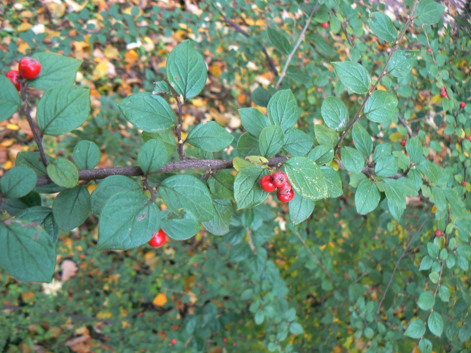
Q1. How far does the green leaf near [127, 221] lie from the point of view of this shot in centimetres? Return JSON.
A1. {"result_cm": 16.4}

Q2. Determine whether the green leaf near [127, 221] is narrower than 1 centimeter. Return JSON.
A2. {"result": false}

Q3. camera to the pair of red berries near [24, 71] distance pls
Report lengths in centimetres. Return JSON.
A3. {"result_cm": 16.6}

Q4. What's the z-distance of the thin twig near [400, 260] from the camera in centimetres? Return JSON.
A4. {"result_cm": 37.2}

Q5. Estimate the pair of red berries near [24, 71]'s real width, not how big it looks in the image. Report lengths in centimetres. Return JSON.
A5. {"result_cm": 0.8}

Q6. How long is it, the pair of red berries near [24, 71] in centimetres? Return JSON.
A6. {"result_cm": 1.4}

